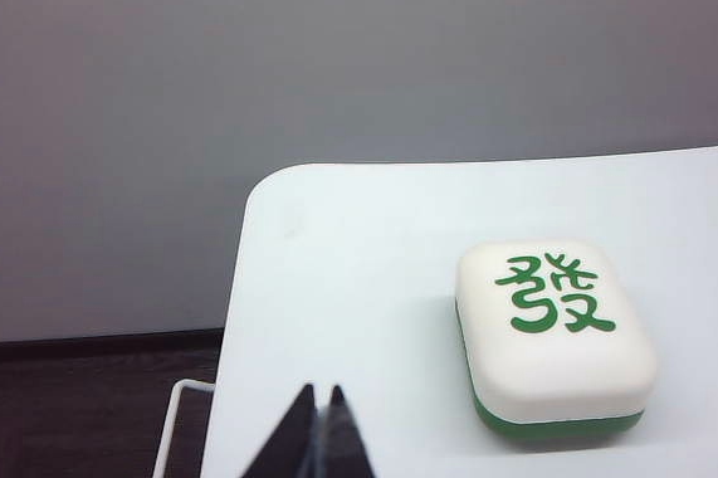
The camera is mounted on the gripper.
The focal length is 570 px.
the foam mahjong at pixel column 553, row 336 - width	3 inches.
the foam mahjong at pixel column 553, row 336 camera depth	10 inches.
